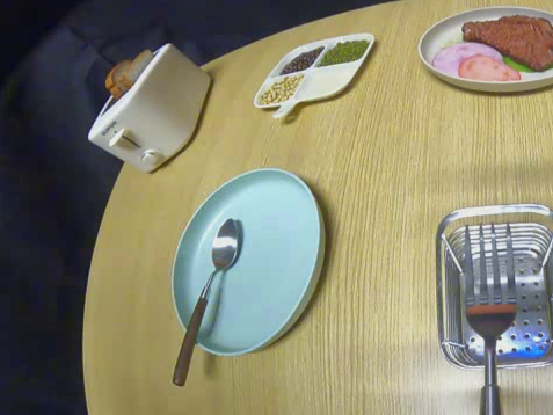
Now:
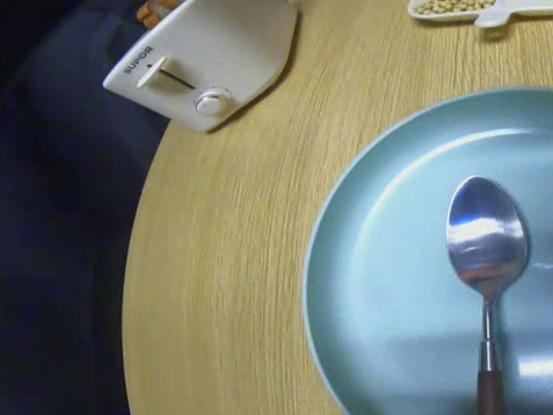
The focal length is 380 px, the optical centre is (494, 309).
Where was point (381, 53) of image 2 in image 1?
[238, 131]
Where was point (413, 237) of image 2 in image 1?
[223, 239]
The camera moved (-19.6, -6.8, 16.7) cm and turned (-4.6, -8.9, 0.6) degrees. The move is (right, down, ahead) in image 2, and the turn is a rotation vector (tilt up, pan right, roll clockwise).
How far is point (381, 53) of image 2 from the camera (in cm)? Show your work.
Match in image 1: (238, 131)
Lens distortion: too large to triangulate
Depth ≈ 22.5 cm
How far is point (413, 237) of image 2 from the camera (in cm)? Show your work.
Match in image 1: (223, 239)
Lens distortion: too large to triangulate
Depth ≈ 19.4 cm
